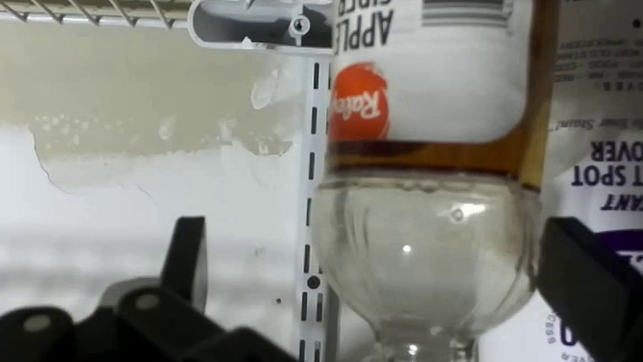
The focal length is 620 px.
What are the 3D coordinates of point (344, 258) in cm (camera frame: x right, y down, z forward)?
(0.5, 1.9, 15.5)

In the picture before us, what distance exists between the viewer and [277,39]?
340 millimetres

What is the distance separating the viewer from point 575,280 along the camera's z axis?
0.148 m

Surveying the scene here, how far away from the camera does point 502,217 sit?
14.7cm

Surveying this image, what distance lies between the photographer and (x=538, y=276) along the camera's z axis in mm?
163

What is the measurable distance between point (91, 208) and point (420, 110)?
1.086ft

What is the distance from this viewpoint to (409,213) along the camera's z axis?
14.8 centimetres

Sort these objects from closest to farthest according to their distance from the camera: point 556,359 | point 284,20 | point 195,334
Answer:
point 195,334, point 556,359, point 284,20

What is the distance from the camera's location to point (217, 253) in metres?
0.424

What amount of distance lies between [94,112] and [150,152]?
0.162ft

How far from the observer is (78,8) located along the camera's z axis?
1.241ft

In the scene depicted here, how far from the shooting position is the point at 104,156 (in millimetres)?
421

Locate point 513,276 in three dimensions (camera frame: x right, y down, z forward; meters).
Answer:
(0.044, 0.022, 0.151)

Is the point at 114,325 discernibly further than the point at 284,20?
No

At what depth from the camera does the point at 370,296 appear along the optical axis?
0.505ft

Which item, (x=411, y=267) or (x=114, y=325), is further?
(x=411, y=267)

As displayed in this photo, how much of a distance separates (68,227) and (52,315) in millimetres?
338

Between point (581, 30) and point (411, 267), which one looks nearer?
point (411, 267)

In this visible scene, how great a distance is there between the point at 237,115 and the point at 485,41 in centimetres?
29.9

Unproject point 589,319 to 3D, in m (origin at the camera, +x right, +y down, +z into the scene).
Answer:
(0.058, 0.030, 0.143)

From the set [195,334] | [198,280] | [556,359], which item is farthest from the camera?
[556,359]

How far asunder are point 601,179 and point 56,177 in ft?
1.113

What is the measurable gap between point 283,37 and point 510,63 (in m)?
0.211
